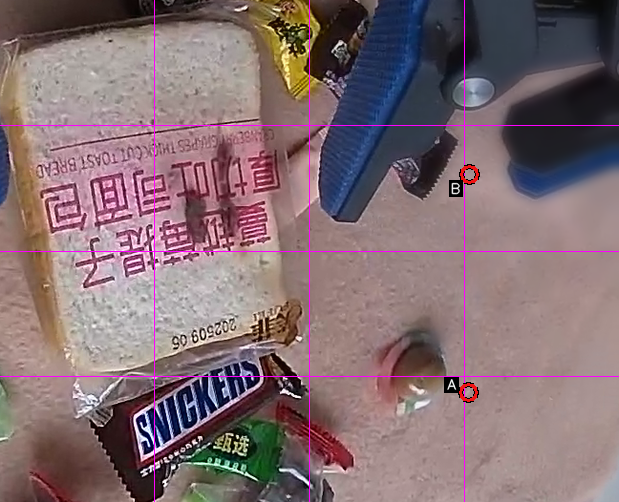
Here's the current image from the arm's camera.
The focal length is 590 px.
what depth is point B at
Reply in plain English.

The depth at point B is 29.6 centimetres.

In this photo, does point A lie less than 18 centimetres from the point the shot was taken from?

no

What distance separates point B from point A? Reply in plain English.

The straight-line distance between point B and point A is 12.2 centimetres.

